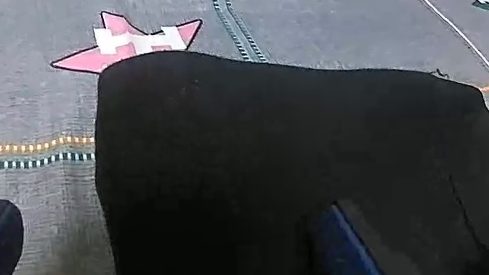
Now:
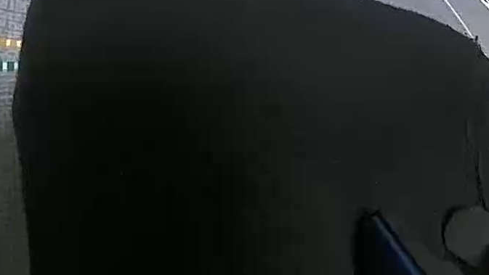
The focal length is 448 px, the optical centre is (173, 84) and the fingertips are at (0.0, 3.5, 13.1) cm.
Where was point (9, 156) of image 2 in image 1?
[95, 215]
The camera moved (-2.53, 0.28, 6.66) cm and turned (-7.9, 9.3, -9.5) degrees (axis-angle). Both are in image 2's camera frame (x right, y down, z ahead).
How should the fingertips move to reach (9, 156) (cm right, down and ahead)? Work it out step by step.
Same point in image 1: (95, 215)
Lens distortion: too large to triangulate
Depth: about 12.8 cm
Right of the camera: about -5.0 cm
Down from the camera: about 2.2 cm
Offset = (right, down, depth) - fingertips = (-5.0, 2.2, 12.8) - (0.0, 3.5, 13.1) = (-5.0, -1.3, -0.3) cm
If I closed now, would that point be between the fingertips? maybe
